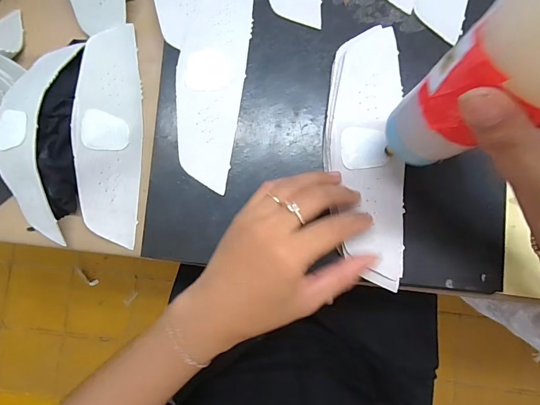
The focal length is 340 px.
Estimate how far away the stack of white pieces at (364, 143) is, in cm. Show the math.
Opposite edges: (374, 26), (379, 286)
Real span ≈ 21.1 cm
Span in pixels = √((379 - 374)² + (286 - 26)²) = 260 px
Distance from the camera = focal length · real span / span in pixels = 340 · 21.1 / 260 = 27.6 cm
